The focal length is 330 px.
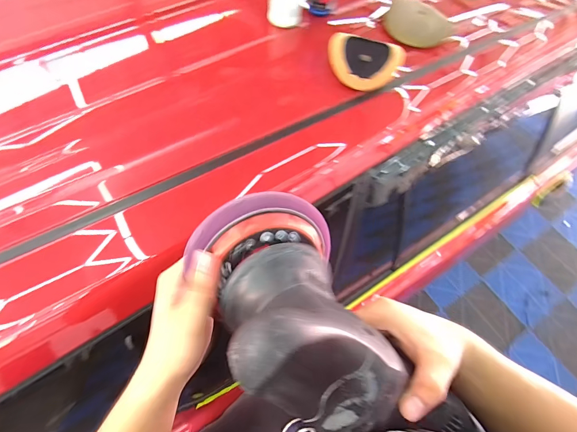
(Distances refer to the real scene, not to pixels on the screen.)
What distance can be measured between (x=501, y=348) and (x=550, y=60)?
189.6 centimetres

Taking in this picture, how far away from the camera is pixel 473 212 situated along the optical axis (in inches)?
43.36

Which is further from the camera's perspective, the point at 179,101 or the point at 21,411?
the point at 21,411

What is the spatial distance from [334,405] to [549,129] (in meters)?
1.21

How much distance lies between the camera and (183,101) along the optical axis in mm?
600

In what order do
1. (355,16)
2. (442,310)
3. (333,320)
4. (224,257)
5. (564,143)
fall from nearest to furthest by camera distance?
(333,320) → (224,257) → (355,16) → (564,143) → (442,310)

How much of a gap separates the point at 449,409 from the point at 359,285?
1.994 feet

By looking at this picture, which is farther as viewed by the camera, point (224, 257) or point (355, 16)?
point (355, 16)

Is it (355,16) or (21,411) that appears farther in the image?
(21,411)

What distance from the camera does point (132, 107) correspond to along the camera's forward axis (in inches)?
22.04

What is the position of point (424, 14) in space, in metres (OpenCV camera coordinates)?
(0.282, -0.418, 0.678)

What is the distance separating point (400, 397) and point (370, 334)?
50 millimetres

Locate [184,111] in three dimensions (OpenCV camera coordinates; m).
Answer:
(-0.192, -0.194, 0.603)

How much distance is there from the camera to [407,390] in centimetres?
24.2

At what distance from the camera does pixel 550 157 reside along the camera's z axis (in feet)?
4.04

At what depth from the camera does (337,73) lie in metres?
0.61

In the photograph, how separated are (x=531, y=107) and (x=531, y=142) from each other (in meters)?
0.11

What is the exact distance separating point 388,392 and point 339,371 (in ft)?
0.14

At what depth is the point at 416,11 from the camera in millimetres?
681

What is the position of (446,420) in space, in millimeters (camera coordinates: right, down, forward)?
(140, 182, 290)

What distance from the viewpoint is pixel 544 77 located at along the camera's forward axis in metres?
0.97

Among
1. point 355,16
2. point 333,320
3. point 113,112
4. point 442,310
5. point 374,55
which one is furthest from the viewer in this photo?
point 442,310

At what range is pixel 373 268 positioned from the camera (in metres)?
0.89
